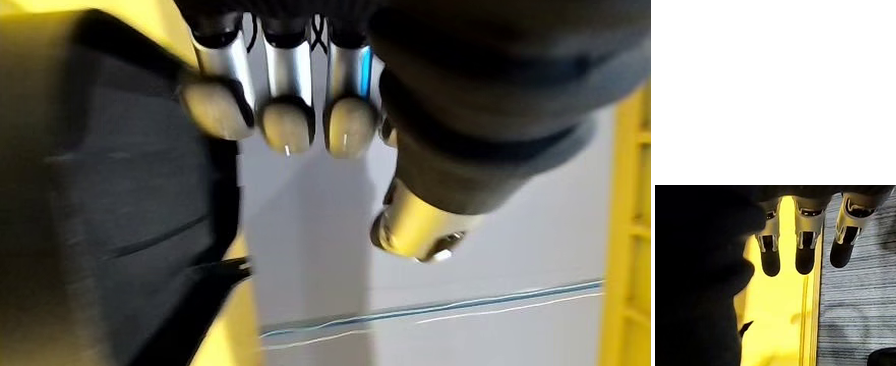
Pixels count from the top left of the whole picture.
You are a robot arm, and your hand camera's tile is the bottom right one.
Given the point at 799,210 and the point at 704,328, the farther one from the lens is the point at 799,210.
The range from the camera to the point at 747,313 is 47 centimetres.
The distance between the lens and the point at 882,252 is 57 centimetres.
